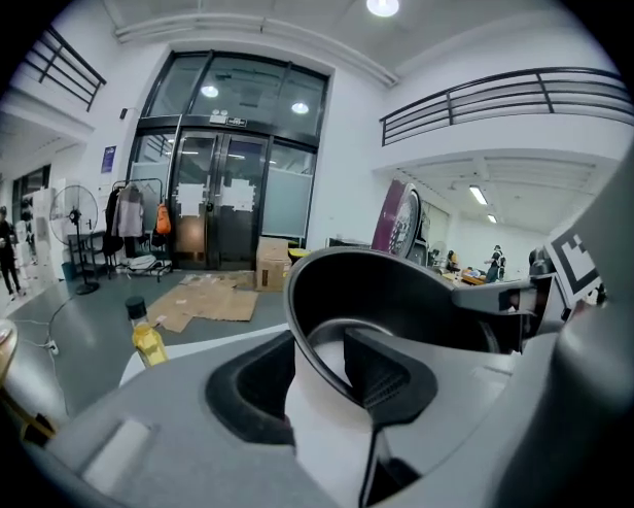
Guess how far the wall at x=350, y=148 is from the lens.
About 2.67 metres.

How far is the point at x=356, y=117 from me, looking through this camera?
About 2.53 metres.

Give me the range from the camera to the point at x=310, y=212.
About 2.93 metres.

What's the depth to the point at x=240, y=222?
About 2.55 metres.

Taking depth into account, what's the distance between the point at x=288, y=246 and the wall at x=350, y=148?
About 2.30 metres.

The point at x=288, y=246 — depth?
About 3.07 metres.

